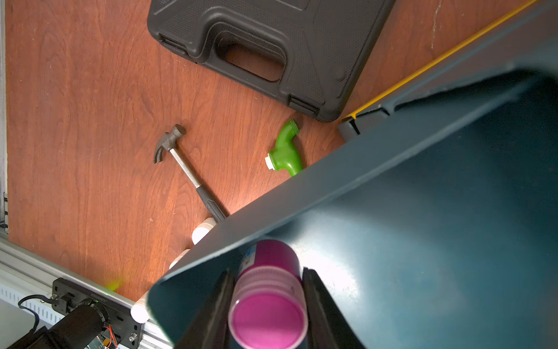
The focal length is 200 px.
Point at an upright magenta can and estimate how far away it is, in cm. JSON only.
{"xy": [269, 320], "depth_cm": 6.8}
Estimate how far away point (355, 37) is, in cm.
18.3
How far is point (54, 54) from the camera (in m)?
0.301
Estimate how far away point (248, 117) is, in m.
0.269
